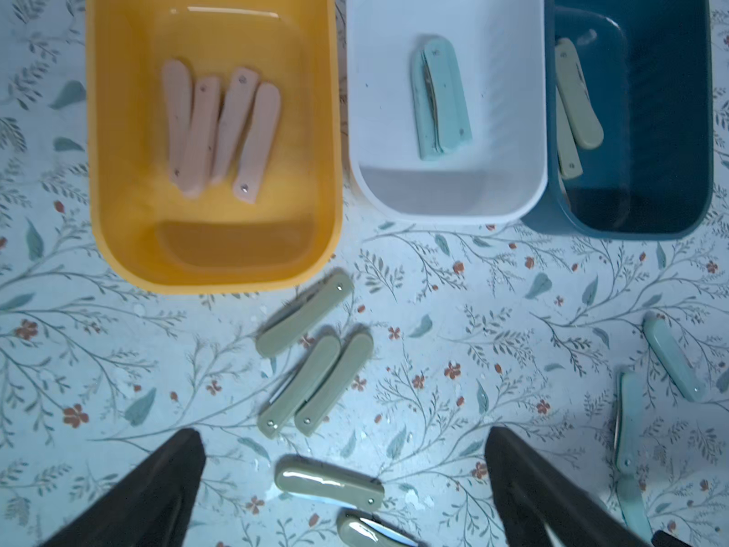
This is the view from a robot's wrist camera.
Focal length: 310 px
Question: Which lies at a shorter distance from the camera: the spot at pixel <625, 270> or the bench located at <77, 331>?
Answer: the bench located at <77, 331>

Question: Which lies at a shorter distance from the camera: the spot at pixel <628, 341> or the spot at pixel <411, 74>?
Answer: the spot at pixel <411, 74>

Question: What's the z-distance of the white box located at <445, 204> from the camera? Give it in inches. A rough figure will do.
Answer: 12 in

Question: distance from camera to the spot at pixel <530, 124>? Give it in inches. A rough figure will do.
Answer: 11 in

